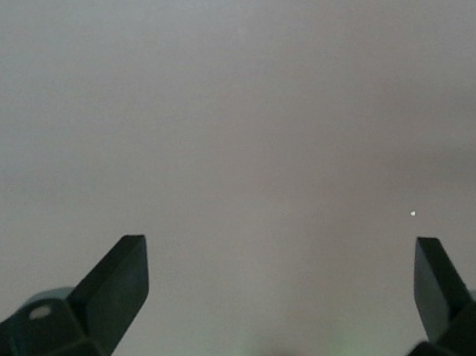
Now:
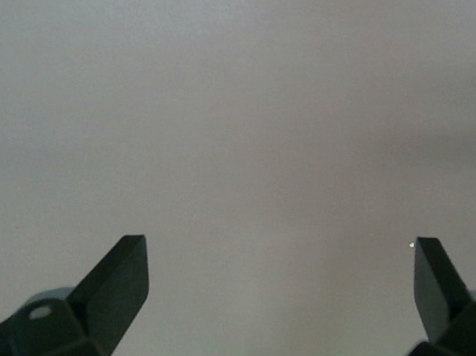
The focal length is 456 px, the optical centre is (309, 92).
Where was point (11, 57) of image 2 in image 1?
[16, 35]
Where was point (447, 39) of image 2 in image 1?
[442, 4]
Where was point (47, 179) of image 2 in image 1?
[52, 154]
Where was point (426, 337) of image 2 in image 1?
on the gripper
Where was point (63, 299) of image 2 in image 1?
on the gripper
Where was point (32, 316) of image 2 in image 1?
on the gripper
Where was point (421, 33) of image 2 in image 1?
out of view
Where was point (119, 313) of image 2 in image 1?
on the gripper
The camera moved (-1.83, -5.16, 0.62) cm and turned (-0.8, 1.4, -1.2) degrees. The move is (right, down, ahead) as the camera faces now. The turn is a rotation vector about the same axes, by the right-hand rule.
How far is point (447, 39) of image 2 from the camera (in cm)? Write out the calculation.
Match in image 1: (442, 4)
Lens distortion: small
Without the rotation = (442, 4) rotated by (0.8, -1.4, 1.2) degrees = (432, 1)
Shift in y = 1 - 39 = -38 px
Pixels from centre = 1 - 92 = -91 px
Depth = (focal length * move down - pixels from centre * move ahead) / shift = (456 * (-5.16) - (-91) * 0.62) / (-38) = (-2352.96 - (-56.42)) / (-38) = -2296.54 / (-38) = 60.4 cm
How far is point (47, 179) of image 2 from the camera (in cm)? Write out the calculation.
Match in image 1: (52, 154)
Lens distortion: small
Without the rotation = (52, 154) rotated by (0.8, -1.4, 1.2) degrees = (36, 143)
Shift in y = 143 - 179 = -36 px
Pixels from centre = 143 - 92 = 51 px
Depth = (focal length * move down - pixels from centre * move ahead) / shift = (456 * (-5.16) - 51 * 0.62) / (-36) = (-2352.96 - 31.62) / (-36) = -2384.58 / (-36) = 66.2 cm
